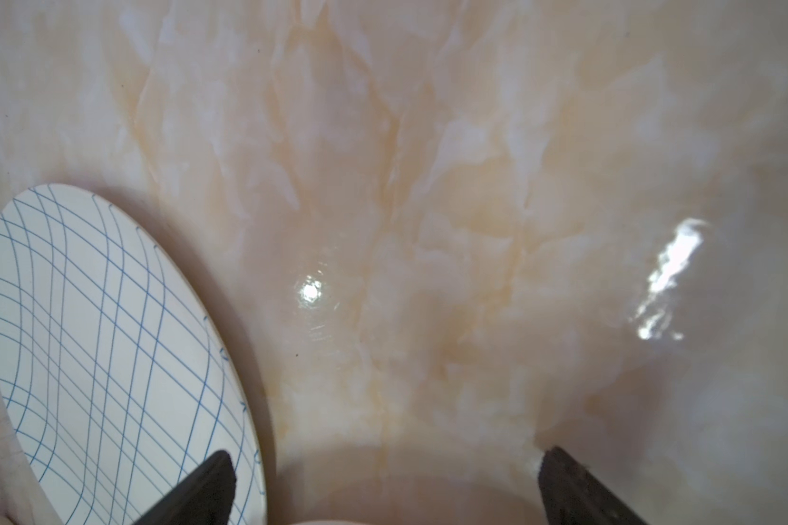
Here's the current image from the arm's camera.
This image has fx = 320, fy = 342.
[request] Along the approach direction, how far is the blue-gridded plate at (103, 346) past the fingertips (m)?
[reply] It's 0.091 m.
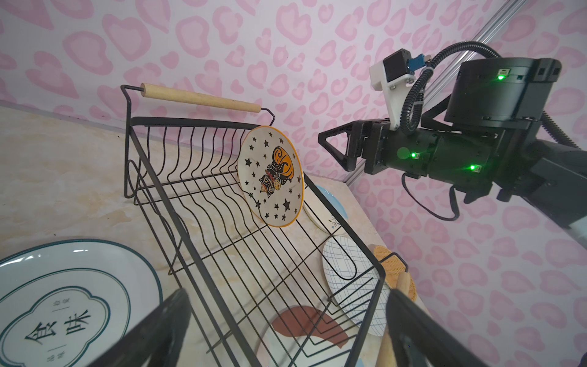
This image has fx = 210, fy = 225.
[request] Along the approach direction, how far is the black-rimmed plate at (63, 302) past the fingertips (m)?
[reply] It's 0.111 m.
